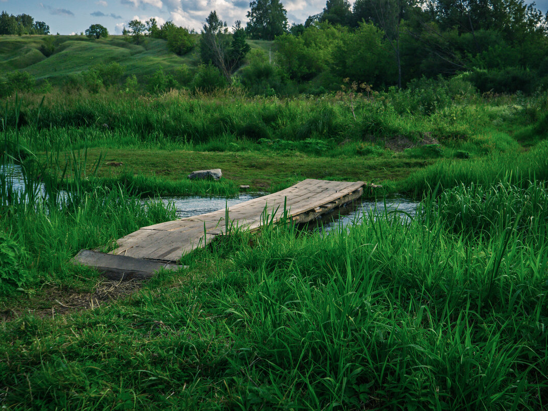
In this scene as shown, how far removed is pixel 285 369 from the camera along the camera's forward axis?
189cm

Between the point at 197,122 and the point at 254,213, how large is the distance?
7767 mm

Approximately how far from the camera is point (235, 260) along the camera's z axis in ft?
10.4

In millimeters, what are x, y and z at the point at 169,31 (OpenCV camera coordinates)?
(-19261, -32197, 75797)

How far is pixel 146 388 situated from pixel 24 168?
109 inches

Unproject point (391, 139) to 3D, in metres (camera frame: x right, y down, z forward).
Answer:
(2.99, -1.67, 10.56)

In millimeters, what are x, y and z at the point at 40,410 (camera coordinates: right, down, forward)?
(-959, 842, 1678)

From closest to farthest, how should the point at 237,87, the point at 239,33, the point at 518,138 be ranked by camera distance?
the point at 518,138 → the point at 237,87 → the point at 239,33

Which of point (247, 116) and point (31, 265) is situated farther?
point (247, 116)

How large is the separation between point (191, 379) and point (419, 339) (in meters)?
1.05

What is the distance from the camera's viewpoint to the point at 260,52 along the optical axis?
47798 mm

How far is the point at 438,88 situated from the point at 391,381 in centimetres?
1437

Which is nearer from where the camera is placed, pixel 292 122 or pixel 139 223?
pixel 139 223

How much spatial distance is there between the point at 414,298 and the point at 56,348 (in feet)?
6.35

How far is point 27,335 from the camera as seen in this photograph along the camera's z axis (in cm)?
221

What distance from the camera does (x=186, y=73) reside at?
45.6 m

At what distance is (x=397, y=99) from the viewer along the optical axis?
519 inches

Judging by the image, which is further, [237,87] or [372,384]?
[237,87]

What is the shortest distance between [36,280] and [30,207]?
1090mm

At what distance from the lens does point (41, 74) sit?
6653 cm

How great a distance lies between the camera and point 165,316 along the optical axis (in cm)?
238

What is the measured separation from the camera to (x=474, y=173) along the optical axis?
582 centimetres

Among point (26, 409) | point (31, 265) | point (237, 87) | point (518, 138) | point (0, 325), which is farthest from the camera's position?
point (237, 87)
